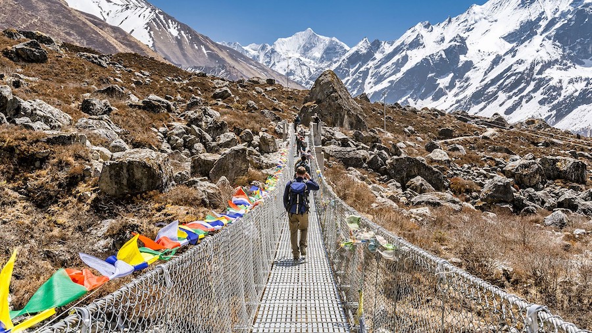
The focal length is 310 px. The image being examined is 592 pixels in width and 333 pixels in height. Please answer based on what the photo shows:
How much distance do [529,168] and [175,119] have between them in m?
24.3

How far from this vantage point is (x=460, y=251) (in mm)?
7777

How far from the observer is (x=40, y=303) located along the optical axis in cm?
182

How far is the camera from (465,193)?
1927 centimetres

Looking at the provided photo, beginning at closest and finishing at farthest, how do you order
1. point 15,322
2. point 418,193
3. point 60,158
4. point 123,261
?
point 123,261 < point 15,322 < point 60,158 < point 418,193

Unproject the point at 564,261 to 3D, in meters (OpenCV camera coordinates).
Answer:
(6.41, 2.27, 7.53)

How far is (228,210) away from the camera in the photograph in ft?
17.6

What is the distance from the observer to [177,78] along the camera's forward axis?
34781 millimetres

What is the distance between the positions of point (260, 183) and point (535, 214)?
13741 millimetres

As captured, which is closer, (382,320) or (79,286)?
(79,286)

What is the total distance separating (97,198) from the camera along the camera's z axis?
8766 millimetres

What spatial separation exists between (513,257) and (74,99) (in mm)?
19860

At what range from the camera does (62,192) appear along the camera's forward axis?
8.89 m

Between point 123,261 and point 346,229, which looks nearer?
point 123,261

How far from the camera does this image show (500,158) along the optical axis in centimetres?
2939

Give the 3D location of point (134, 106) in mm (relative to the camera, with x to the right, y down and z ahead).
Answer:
(-9561, -3563, 18625)

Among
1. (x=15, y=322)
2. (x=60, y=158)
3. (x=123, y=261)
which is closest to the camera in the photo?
(x=123, y=261)

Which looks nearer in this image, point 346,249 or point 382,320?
point 382,320

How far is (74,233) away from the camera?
7562 millimetres

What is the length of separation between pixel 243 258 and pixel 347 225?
1.66m

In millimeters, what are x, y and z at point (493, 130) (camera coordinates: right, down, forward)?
(29571, -5363, 47062)

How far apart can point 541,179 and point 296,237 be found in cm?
2304

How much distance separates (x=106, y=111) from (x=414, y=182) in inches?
670
